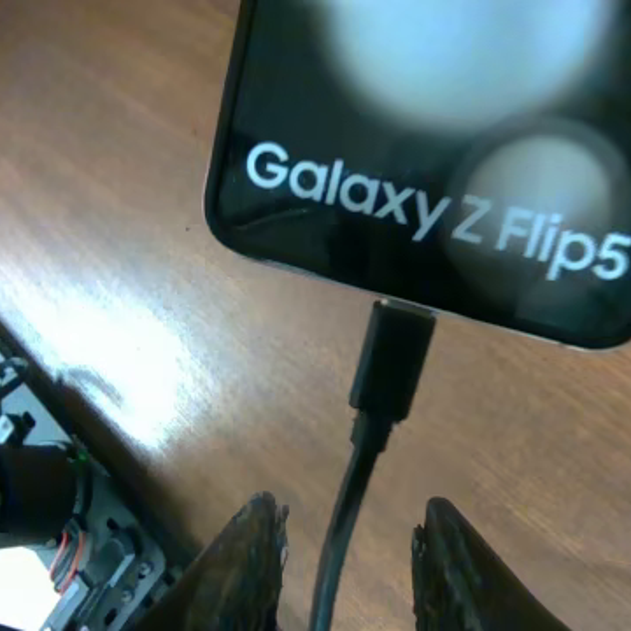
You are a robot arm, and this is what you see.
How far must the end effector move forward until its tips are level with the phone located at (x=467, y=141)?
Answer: 0.013 m.
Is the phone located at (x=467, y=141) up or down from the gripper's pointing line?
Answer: Up.
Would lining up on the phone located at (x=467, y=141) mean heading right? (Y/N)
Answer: Y.
